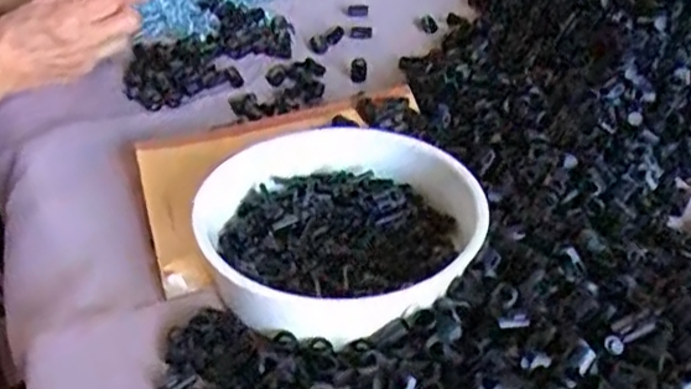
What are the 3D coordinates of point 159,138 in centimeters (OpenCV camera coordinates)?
(-13.5, -4.1, 53.4)

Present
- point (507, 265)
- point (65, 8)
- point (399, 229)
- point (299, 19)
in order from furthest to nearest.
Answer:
point (299, 19) → point (65, 8) → point (399, 229) → point (507, 265)

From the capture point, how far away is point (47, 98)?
1.945 ft

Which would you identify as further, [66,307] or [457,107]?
[457,107]

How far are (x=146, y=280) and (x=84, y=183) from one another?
120 mm

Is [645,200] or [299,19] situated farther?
[299,19]

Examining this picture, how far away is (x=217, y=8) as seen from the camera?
69.4cm

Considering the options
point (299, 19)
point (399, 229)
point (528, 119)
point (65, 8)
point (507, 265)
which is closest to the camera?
point (507, 265)

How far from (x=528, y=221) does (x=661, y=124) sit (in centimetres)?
15.1

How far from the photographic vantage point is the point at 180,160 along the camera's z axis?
509 mm

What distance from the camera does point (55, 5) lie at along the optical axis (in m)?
0.58

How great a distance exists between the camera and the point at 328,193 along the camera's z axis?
0.47 m

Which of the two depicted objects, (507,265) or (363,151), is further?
(363,151)

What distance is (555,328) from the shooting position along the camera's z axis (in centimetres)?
35.6

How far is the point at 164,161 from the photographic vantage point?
51.1 centimetres

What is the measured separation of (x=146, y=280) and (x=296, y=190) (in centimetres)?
11.0

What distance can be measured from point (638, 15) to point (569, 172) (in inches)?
6.77

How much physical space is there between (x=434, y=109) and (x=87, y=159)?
0.848 ft

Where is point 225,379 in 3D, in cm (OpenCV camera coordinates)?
(-5.9, 9.1, 36.1)

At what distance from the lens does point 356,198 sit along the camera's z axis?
18.28 inches

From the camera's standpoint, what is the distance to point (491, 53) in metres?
0.61

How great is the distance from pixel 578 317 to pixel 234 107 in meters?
0.33

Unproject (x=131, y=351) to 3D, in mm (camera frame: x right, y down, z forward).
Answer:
(-115, 85, 399)
